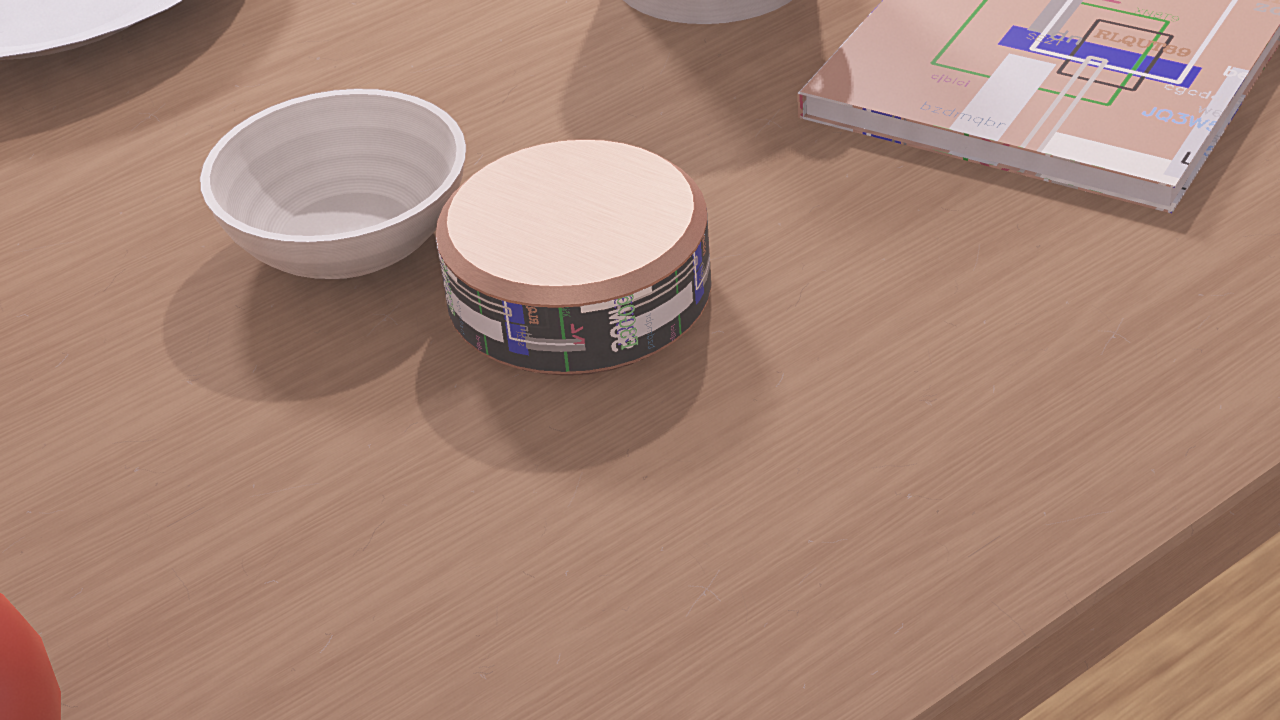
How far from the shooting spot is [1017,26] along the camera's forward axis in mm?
767

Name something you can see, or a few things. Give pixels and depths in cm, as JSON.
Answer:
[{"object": "can", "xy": [575, 257], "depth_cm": 64.0}]

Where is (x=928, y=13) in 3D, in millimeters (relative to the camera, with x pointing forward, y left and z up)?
(778, -106, 127)

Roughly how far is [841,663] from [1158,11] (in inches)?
12.84

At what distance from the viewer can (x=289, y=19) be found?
32.66 inches

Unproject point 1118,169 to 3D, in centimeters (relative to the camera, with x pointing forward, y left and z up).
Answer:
(69.5, -15.7, 6.3)

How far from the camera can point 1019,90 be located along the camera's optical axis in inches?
28.94

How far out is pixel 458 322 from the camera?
2.167 ft

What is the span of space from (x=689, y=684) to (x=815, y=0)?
0.35 metres

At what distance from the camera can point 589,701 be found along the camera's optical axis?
0.55 meters

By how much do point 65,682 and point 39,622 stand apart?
0.03 metres

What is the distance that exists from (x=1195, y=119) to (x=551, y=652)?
11.95 inches

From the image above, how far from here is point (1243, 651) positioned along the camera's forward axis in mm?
1430

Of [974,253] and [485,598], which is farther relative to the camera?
[974,253]

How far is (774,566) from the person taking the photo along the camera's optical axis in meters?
0.58

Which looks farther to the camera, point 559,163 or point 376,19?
point 376,19

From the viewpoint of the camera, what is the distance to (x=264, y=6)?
2.752 ft

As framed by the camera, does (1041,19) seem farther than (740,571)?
Yes
